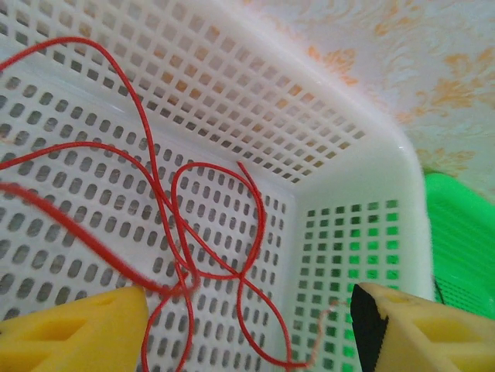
In the camera picture, the vertical way to aim at the white basket near (227, 92) is up.
The forward distance from the fingertips along the tool axis to the white basket near (227, 92) is 14.5 cm.
The horizontal offset in the image from the tool tip to the green basket near (461, 216) is 20.8 cm right.
To be level with the green basket near (461, 216), the gripper must still advance 18.6 cm.
Horizontally, the white basket near (227, 92) is offset from the gripper to the left.
